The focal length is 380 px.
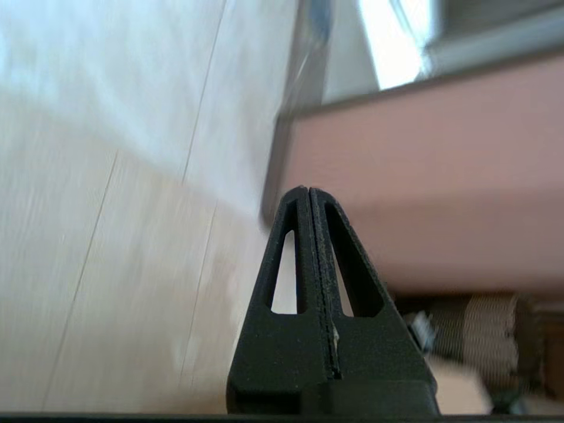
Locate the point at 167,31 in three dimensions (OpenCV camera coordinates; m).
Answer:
(-0.186, -0.290, 0.603)

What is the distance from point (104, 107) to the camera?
1.627 ft

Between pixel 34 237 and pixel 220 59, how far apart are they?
46.6 cm

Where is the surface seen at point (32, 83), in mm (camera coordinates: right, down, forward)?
(-285, -146, 421)

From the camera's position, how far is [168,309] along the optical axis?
54.8 centimetres

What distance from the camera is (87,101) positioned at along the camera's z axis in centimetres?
47.7

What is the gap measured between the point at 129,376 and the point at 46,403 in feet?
0.339

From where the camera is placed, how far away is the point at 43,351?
0.407m

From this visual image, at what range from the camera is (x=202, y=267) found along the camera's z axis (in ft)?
2.015

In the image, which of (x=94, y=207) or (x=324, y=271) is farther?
(x=94, y=207)

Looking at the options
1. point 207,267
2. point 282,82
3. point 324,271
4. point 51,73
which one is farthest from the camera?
point 282,82

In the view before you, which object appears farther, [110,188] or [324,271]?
[110,188]

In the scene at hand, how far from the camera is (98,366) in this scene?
455 mm

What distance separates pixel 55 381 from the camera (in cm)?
41.4

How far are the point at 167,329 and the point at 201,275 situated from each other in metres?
0.100

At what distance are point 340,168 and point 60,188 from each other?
0.452m

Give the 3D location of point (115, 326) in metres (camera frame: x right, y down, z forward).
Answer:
(-0.215, 0.148, 0.476)

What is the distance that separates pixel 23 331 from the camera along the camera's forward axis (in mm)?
393

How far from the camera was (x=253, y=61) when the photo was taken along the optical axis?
79.8 centimetres

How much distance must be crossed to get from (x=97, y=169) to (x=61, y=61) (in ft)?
0.444

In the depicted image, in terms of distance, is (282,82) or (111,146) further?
(282,82)

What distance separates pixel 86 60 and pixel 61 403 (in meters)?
0.421

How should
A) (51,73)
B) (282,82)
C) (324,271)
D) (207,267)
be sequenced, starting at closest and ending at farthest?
(324,271) → (51,73) → (207,267) → (282,82)
